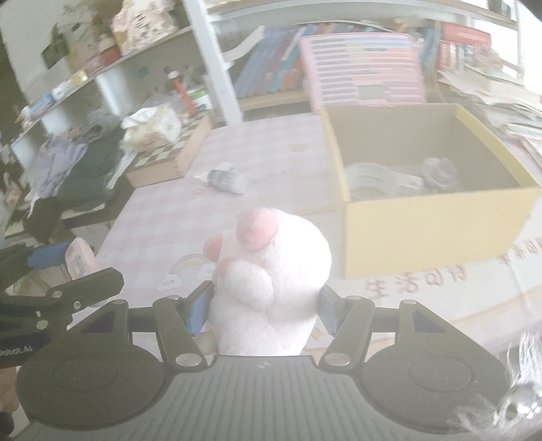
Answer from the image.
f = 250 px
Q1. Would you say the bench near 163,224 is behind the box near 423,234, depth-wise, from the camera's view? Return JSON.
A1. {"answer": true}

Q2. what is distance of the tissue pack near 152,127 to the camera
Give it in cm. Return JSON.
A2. {"answer_cm": 51.1}

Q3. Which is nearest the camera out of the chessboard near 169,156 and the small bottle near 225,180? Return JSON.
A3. {"answer": "small bottle"}

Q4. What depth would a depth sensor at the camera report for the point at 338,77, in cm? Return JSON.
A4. {"answer_cm": 53.9}

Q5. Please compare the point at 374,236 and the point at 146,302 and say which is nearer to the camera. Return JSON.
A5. {"answer": "point at 374,236"}

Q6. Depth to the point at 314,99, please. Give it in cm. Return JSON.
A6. {"answer_cm": 57.3}

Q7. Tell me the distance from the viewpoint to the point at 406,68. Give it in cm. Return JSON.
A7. {"answer_cm": 48.9}

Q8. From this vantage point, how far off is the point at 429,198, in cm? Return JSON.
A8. {"answer_cm": 17.5}

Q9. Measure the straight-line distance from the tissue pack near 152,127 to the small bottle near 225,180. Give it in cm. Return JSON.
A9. {"answer_cm": 25.7}

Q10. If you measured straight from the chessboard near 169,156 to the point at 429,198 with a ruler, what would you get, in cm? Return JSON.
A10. {"answer_cm": 48.7}

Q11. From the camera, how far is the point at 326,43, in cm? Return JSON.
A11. {"answer_cm": 50.7}

